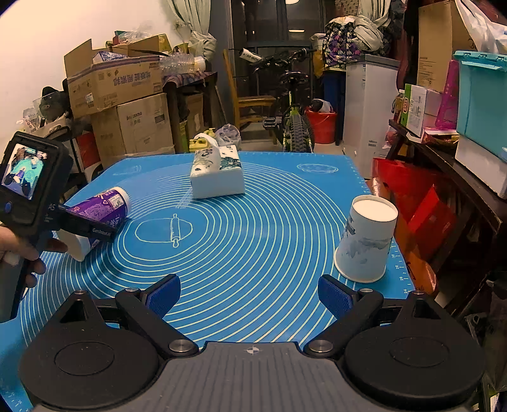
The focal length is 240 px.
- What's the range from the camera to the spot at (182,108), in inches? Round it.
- 54 inches
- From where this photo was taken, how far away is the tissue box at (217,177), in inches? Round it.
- 15 inches
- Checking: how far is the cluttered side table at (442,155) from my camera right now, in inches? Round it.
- 23 inches
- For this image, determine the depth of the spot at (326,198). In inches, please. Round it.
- 15 inches
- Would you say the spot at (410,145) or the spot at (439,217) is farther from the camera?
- the spot at (410,145)
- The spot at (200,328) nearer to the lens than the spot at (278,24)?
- yes
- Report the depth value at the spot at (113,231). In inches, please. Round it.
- 10 inches
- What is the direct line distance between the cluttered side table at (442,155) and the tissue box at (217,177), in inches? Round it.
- 29 inches
